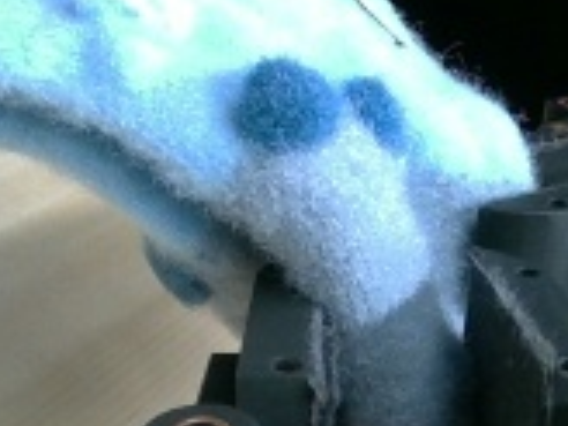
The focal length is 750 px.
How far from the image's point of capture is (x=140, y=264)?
0.206m

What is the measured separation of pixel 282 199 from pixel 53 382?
0.105m

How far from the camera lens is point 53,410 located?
0.167 m

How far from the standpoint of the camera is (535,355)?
73mm

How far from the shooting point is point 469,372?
94 millimetres

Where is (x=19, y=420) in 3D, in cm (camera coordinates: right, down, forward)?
(-5.6, 4.4, 16.1)

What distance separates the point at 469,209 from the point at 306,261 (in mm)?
28

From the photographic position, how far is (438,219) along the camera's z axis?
0.335 ft

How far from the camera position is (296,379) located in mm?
73

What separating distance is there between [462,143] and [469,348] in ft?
0.094

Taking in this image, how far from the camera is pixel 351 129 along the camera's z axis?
0.095 m

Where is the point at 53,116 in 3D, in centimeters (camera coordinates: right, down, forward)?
(-2.6, -1.1, 8.7)

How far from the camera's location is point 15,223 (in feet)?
0.607

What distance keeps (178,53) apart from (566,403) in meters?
0.057

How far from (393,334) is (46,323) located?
110 mm

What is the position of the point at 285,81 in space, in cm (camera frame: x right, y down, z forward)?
(0.0, -1.6, 9.2)

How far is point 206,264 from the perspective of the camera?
0.309 ft

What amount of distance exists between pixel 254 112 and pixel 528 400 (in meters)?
0.045
